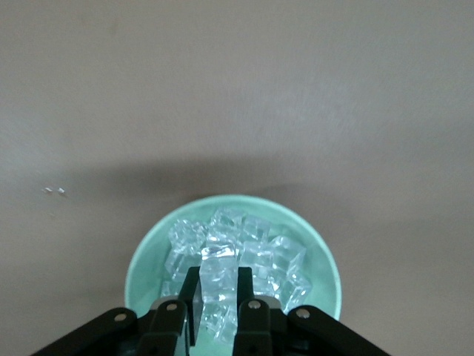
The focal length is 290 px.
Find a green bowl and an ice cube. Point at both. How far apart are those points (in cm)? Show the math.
Green bowl: at (145, 274), depth ≈ 19.1 cm
Ice cube: at (289, 252), depth ≈ 20.2 cm
Gap across the image ≈ 9.9 cm
Depth gap = 20.2 − 19.1 = 1.1 cm
Total distance = √(gap across the image² + depth gap²) = √(9.9² + 1.1²) = 10.0 cm
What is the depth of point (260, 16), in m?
0.208
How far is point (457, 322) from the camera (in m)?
0.233
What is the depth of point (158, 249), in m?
0.196
